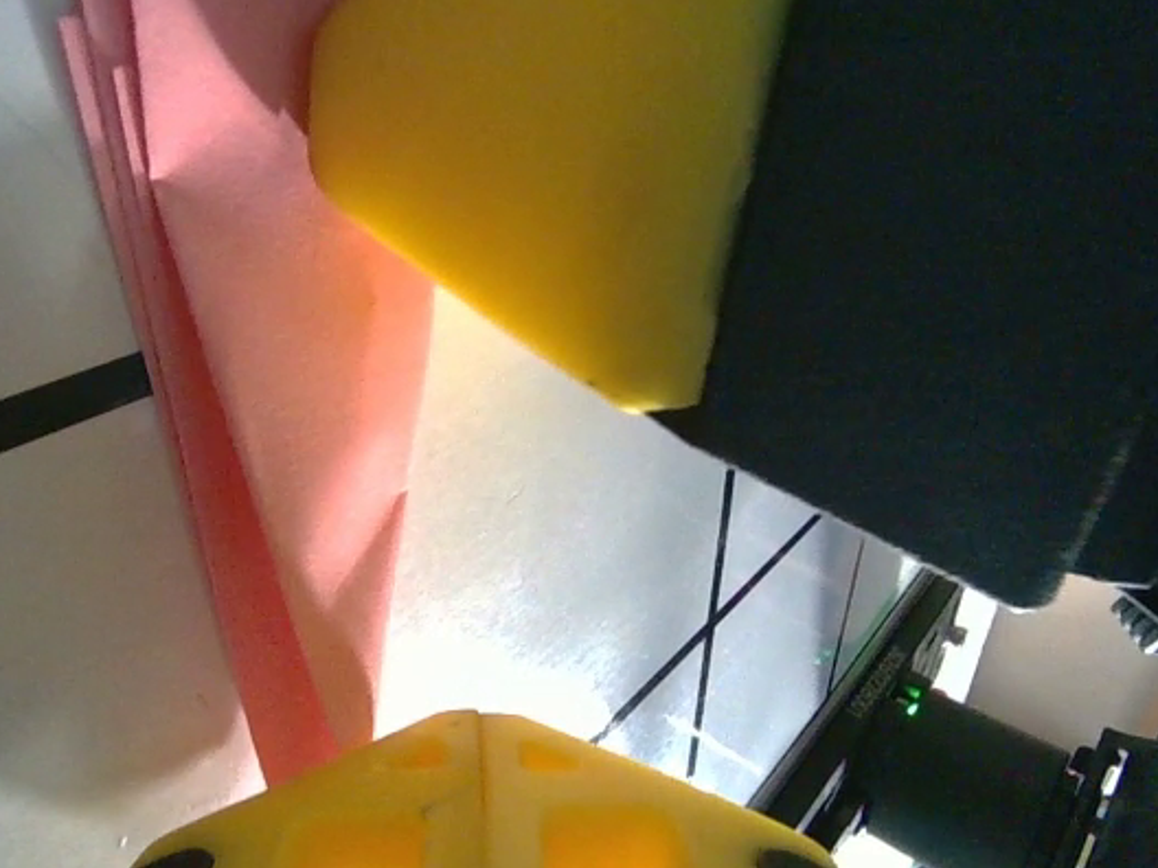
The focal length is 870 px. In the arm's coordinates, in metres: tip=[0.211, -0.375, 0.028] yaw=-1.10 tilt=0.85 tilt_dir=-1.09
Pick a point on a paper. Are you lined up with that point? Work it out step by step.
Paper: pixel (281, 323)
Going straight down, the gripper lands at: (364, 685)
Error right in the picture ≈ -0.008 m
Error up in the picture ≈ 0.047 m
Picture right, in the arm's axes = (cos(yaw), sin(yaw)) = (cos(-1.10), sin(-1.10)) = (0.454, -0.891)
Picture up, in the arm's axes = (-sin(yaw), cos(yaw)) = (0.891, 0.454)
Move = error right * picture right + error up * picture up = -0.008 * (0.454, -0.891) + 0.047 * (0.891, 0.454) = (0.038, 0.028) m
Goal = tip + move = (0.211, -0.375) + (0.038, 0.028) = (0.249, -0.347) m
Length of the move = sqrt(0.038^2 + 0.028^2) = 0.047 m
Lined up (within 0.02 m)? 0.047 >= 0.02, so no
